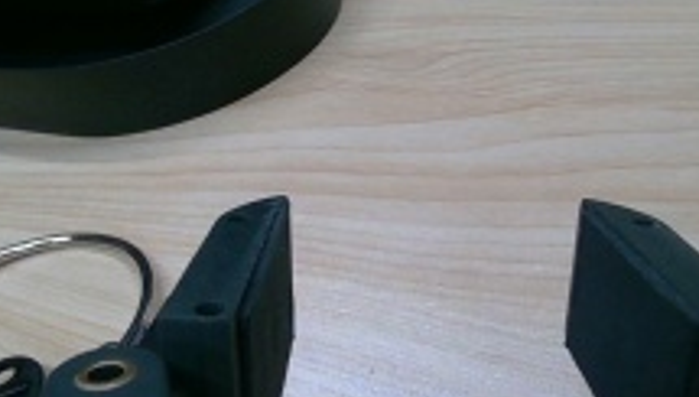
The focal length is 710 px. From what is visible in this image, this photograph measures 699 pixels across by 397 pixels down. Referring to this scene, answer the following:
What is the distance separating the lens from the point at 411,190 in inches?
8.20

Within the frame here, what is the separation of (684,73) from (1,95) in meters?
0.24

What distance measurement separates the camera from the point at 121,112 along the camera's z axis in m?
0.26

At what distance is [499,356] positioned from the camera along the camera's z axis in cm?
16.0

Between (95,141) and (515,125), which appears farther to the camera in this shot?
(95,141)

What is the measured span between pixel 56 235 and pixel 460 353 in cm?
13.4

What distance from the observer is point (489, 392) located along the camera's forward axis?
0.15m

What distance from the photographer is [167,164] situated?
0.24m

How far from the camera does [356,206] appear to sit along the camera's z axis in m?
0.21

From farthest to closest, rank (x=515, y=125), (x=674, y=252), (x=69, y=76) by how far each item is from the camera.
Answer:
(x=69, y=76) → (x=515, y=125) → (x=674, y=252)

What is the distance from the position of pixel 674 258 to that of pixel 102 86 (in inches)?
8.29

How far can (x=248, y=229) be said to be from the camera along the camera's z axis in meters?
0.10

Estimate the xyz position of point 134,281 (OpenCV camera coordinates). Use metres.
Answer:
(-0.061, 0.024, 0.204)

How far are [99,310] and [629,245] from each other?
154 mm

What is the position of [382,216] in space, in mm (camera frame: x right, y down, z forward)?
(9, 5, 202)

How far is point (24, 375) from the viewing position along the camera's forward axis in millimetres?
176

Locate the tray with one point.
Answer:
(79, 82)

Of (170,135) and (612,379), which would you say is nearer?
(612,379)
